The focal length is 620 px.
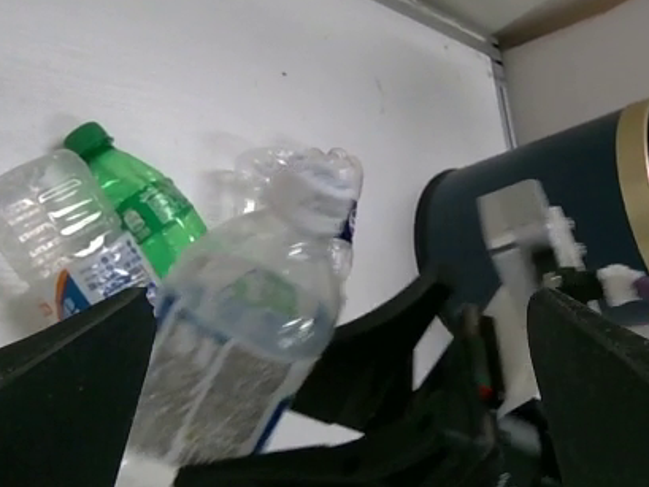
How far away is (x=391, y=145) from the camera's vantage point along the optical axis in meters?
0.72

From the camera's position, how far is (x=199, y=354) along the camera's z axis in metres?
0.22

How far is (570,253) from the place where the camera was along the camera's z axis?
0.20m

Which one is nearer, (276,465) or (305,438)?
(276,465)

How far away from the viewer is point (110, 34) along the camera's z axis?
51.0 cm

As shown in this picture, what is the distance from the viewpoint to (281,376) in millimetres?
228

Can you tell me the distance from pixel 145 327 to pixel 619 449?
0.10 meters

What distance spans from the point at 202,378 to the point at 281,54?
473 millimetres

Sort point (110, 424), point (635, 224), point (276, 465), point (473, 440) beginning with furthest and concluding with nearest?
point (635, 224) → point (276, 465) → point (473, 440) → point (110, 424)

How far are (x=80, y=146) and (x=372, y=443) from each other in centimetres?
32.7

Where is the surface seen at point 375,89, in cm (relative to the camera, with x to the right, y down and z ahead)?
(6.0, -18.0, 72.1)

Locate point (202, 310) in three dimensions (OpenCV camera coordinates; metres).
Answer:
(-0.042, 0.023, 0.218)

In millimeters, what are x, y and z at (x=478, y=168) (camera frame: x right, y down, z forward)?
(175, -85, 696)

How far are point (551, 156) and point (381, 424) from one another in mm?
407

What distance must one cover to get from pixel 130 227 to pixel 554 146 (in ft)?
1.37

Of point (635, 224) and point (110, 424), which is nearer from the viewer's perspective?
point (110, 424)

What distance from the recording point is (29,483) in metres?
0.10

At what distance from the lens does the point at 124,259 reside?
1.329ft

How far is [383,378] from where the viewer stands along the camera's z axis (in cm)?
29.4

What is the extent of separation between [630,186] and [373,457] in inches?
16.36

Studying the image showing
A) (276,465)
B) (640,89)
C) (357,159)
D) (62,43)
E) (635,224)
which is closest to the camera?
(276,465)

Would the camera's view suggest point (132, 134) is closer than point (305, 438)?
Yes

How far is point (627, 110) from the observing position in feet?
1.87
